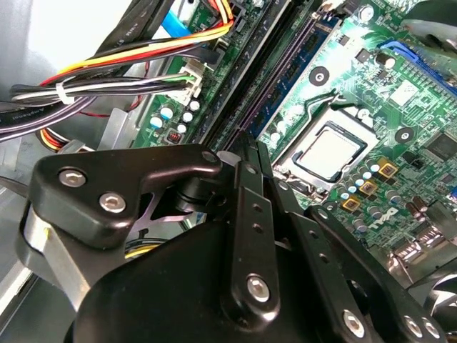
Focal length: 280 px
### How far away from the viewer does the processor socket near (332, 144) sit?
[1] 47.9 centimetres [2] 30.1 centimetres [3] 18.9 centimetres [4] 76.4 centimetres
3

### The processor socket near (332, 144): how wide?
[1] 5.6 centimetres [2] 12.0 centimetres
1

